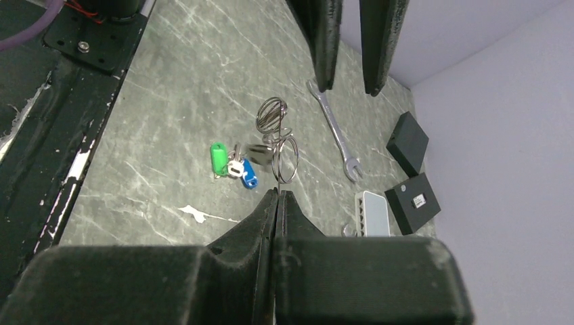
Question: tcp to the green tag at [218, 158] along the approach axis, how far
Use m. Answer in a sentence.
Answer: Projected onto the approach axis, the distance from the fingertips to the green tag at [218, 158] comes to 0.179 metres.

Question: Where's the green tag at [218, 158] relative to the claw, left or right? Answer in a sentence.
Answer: Relative to the gripper, the green tag at [218, 158] is on the left.

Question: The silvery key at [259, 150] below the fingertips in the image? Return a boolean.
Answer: False.

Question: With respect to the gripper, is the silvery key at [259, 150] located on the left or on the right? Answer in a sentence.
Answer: For alignment with the silvery key at [259, 150], the direction of travel is left.

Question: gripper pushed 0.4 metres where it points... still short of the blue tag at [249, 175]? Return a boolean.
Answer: false

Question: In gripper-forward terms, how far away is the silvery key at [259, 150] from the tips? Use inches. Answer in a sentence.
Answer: The axial distance from the jaws to the silvery key at [259, 150] is 8.5 inches.

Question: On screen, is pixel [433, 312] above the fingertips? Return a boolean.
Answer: False.

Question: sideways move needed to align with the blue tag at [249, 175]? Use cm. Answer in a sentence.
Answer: The TCP must translate sideways to align with the blue tag at [249, 175], by 5.6 centimetres to the left.

